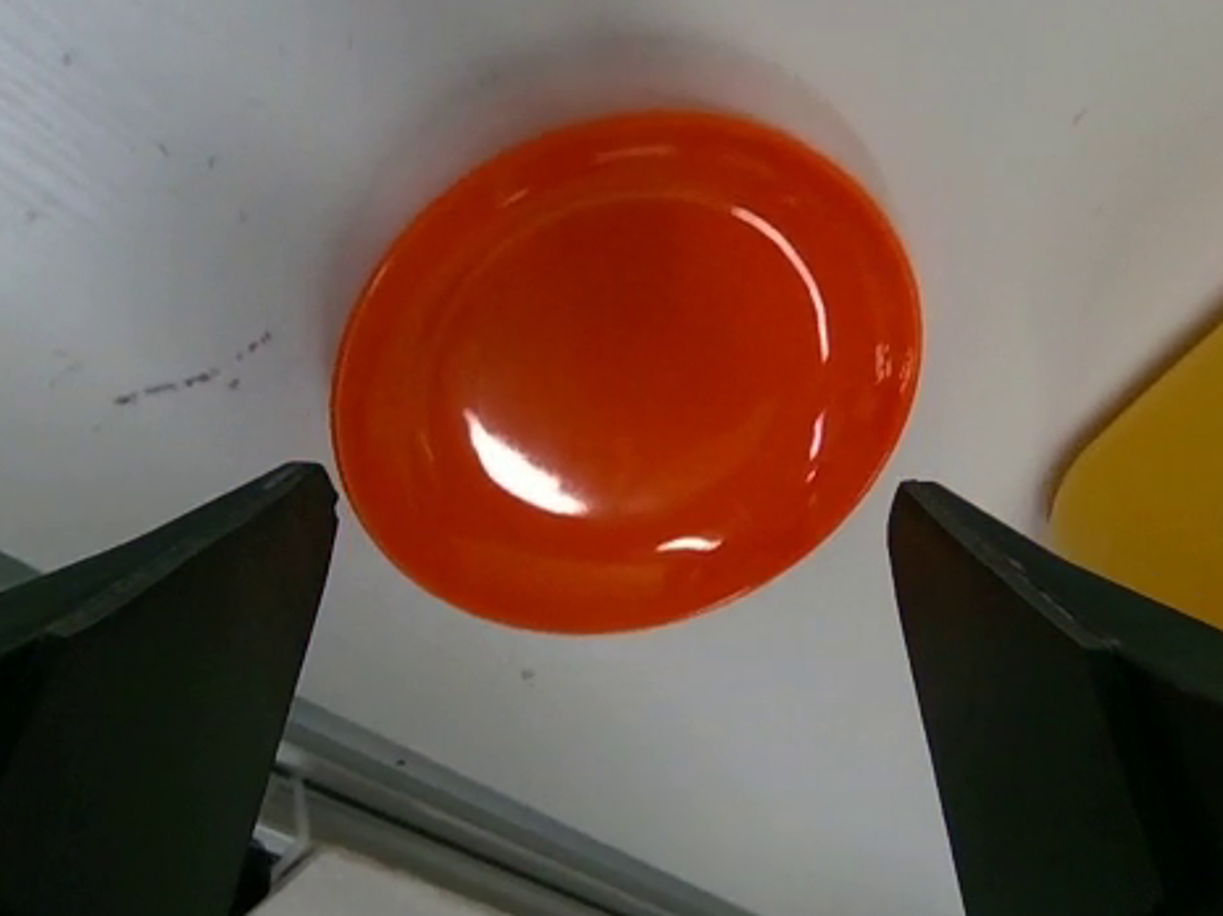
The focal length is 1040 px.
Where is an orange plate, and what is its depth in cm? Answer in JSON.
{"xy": [627, 380], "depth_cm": 26.7}
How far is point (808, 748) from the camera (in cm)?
37.6
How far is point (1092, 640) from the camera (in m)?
0.085
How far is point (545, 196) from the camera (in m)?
0.233
